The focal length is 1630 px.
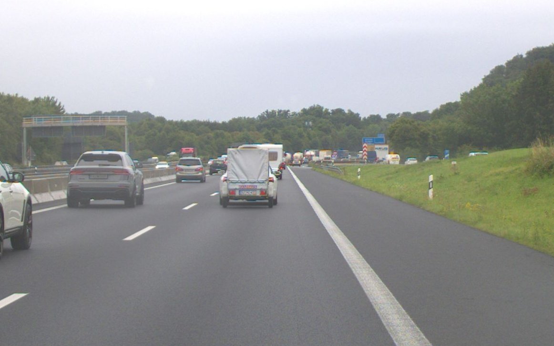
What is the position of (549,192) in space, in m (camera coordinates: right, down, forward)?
(8.46, 0.60, 50.64)

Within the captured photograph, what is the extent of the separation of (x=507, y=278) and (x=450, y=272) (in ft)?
3.81

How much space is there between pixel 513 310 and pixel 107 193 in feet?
107

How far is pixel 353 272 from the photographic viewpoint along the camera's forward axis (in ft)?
71.2

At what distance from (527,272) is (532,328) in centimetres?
691

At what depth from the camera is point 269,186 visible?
48.3 metres

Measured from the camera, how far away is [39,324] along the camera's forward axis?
14.8m

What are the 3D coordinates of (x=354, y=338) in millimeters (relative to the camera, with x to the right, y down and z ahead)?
(662, 1392, 13847)

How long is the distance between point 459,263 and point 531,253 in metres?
2.92

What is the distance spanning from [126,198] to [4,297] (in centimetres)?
3118

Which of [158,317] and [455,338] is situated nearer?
[455,338]

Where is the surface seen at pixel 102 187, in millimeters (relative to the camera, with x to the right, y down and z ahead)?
(-5089, 407, 47734)

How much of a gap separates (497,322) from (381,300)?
2.69m

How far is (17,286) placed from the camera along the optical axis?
760 inches

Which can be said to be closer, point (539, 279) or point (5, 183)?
point (539, 279)

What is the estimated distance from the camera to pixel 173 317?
15768 mm

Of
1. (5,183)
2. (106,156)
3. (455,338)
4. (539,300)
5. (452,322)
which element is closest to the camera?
(455,338)

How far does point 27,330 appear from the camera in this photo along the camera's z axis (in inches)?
568

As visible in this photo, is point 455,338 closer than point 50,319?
Yes

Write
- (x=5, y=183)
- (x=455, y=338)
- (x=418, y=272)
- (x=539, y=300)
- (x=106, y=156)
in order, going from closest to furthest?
(x=455, y=338)
(x=539, y=300)
(x=418, y=272)
(x=5, y=183)
(x=106, y=156)

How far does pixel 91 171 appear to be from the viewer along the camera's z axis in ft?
158

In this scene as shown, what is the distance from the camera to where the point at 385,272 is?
853 inches

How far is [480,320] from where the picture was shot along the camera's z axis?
15.4 meters
